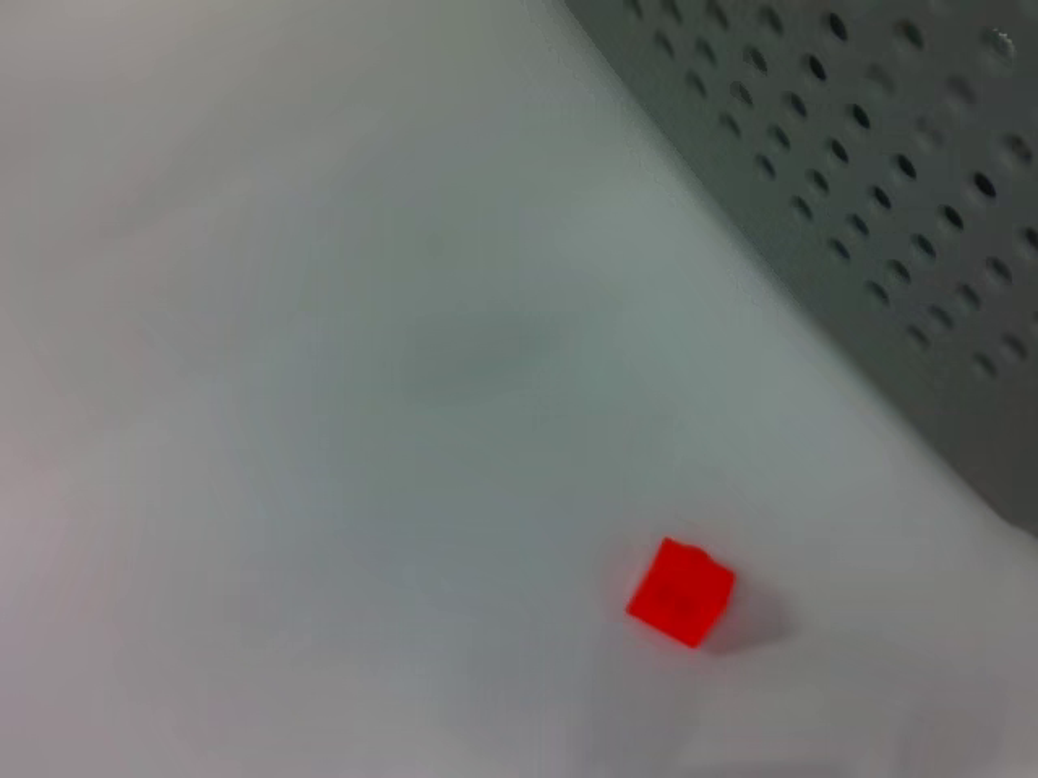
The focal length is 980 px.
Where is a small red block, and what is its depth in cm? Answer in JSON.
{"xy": [683, 592], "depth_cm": 19.9}
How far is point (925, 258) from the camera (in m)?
0.16
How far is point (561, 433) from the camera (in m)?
0.21
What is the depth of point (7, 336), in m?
0.22
